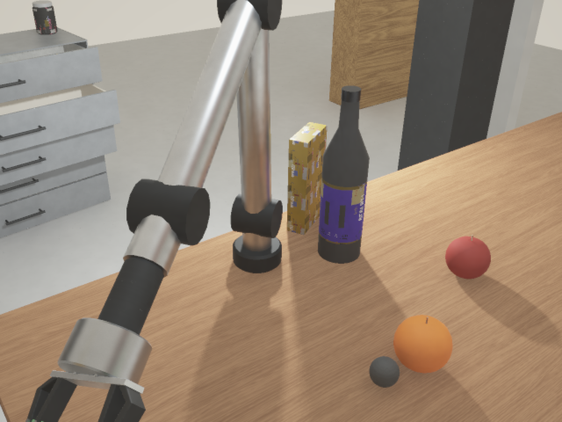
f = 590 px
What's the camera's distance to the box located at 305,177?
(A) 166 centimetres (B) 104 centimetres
B
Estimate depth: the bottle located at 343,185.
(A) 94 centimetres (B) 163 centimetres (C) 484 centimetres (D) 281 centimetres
A
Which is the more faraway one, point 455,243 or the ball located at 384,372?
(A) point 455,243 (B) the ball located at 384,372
A
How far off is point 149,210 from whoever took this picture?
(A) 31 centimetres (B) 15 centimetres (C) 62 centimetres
C
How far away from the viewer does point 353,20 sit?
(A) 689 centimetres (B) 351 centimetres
B
